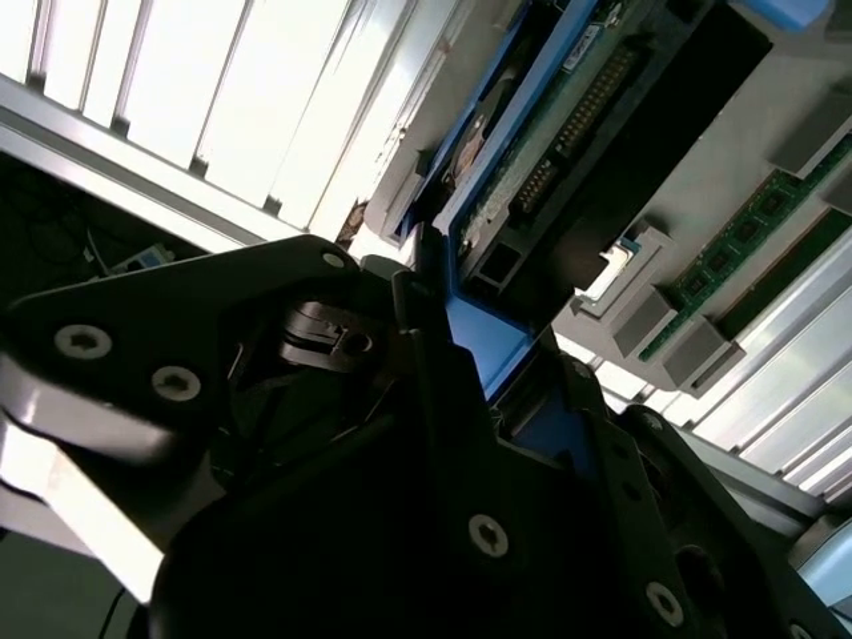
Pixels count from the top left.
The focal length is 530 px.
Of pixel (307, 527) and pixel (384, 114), pixel (307, 527) is higher.
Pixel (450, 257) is 13cm above the work surface.
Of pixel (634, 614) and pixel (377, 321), pixel (634, 614) is higher.
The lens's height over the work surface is 26cm.
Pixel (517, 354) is 15cm above the work surface.
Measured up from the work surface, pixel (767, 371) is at 0cm.
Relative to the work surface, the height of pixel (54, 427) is 21cm.
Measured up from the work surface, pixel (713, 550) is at 19cm.
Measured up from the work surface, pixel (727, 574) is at 20cm.
